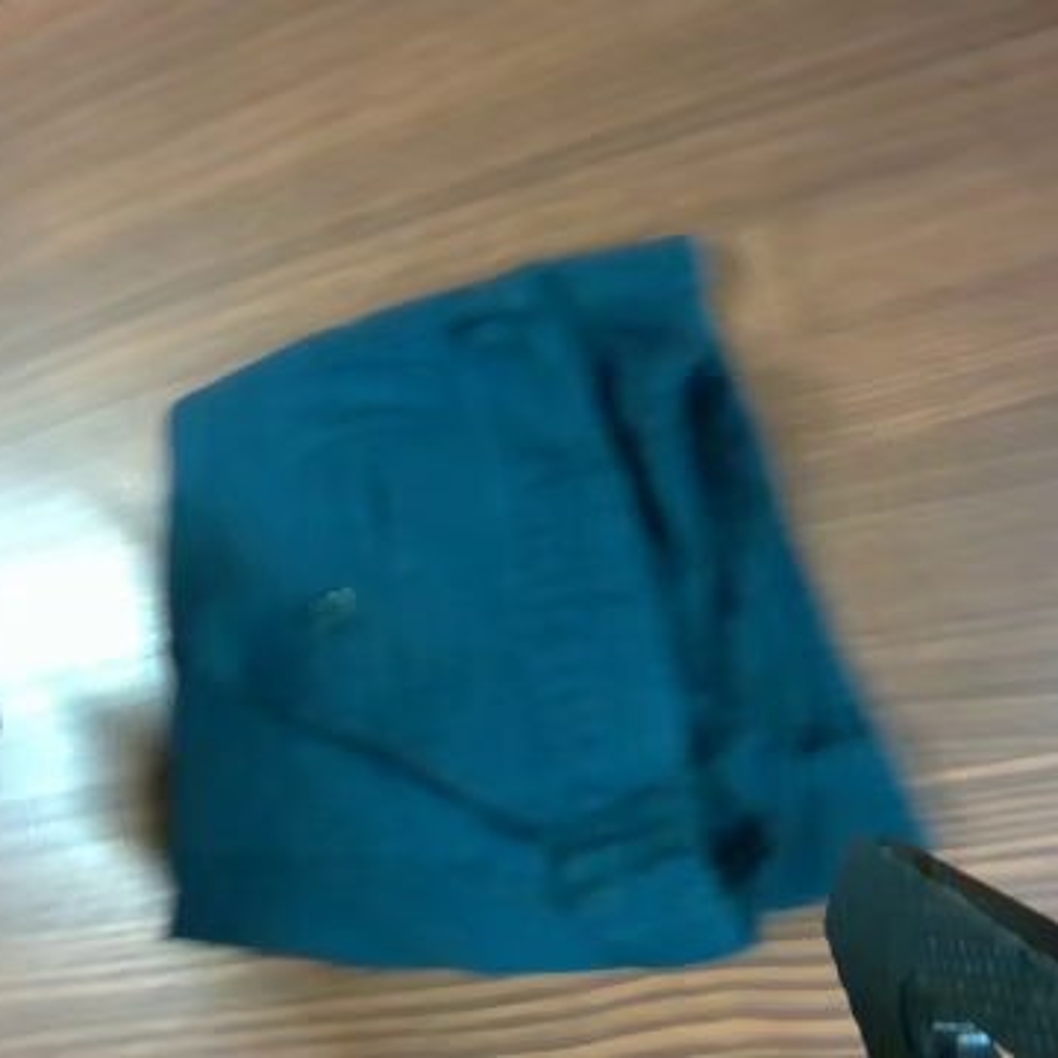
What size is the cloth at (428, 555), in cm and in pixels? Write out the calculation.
Real size ≈ 25.2 cm
Endpoints: (346, 326), (577, 967)
Size in the image = √((577 - 346)² + (967 - 326)²) = 681 px
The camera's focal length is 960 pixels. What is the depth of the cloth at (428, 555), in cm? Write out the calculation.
Distance = focal length · real size / size in the image = 960 · 25.2 / 681 = 35.5 cm
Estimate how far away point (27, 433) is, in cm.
48.1
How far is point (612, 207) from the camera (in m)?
0.403
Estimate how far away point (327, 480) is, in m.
0.378
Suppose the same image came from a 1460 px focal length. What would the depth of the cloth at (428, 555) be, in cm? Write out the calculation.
Distance = focal length · real size / size in the image = 1460 · 25.2 / 681 = 54.0 cm
